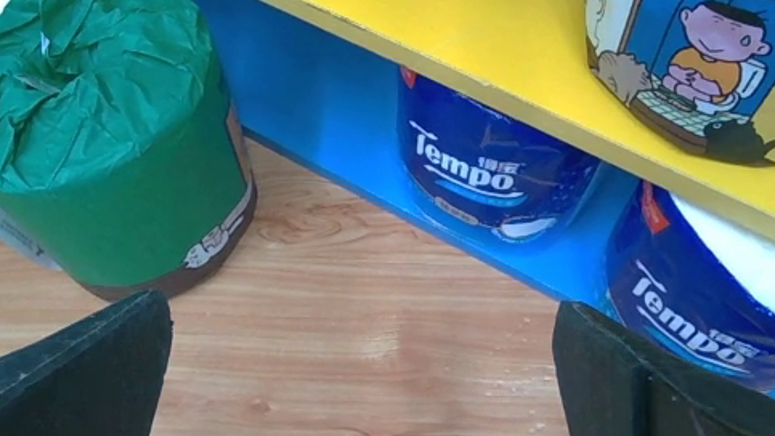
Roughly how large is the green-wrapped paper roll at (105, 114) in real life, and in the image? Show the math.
Physical size ~ 14.8 cm
Edges: (1, 16), (237, 238)
Apparent size = sqrt((237 - 1)**2 + (238 - 16)**2) = 324 px
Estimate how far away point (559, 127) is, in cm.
24.9
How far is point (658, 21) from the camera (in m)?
0.204
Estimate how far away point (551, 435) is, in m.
0.333
